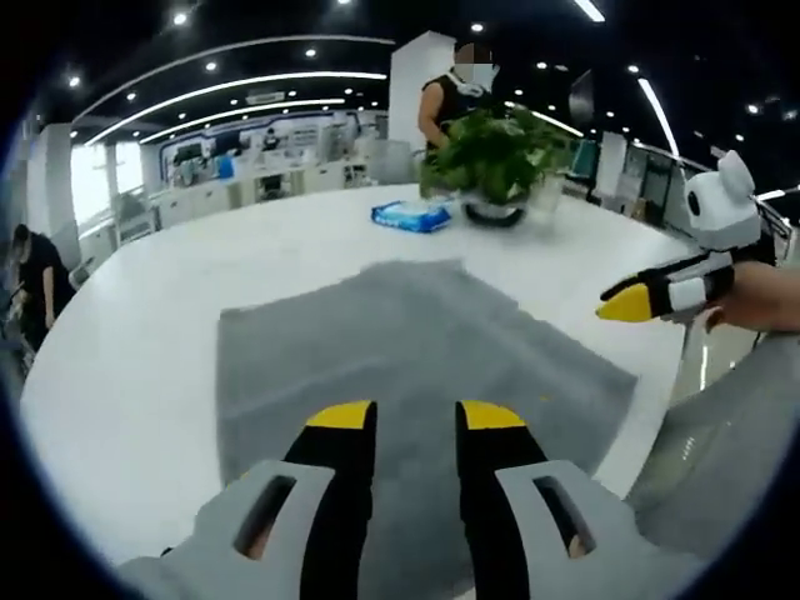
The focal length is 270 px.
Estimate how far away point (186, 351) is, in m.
0.22
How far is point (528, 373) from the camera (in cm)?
22.9
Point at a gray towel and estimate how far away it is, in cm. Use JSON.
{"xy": [415, 338], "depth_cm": 26.2}
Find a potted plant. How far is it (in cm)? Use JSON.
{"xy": [501, 155], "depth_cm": 50.2}
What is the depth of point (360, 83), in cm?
447.2
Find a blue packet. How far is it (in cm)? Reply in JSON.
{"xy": [418, 218], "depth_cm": 55.8}
